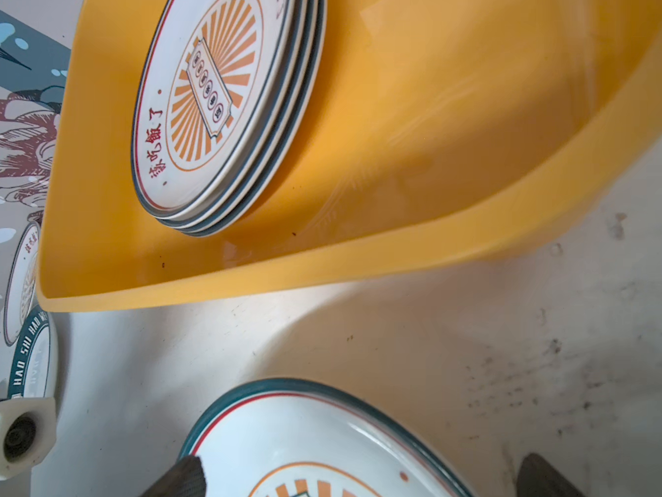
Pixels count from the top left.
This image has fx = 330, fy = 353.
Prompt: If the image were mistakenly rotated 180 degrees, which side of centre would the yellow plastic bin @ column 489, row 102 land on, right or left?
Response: left

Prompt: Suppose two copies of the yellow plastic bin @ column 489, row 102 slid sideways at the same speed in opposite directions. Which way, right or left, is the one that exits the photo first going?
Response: right

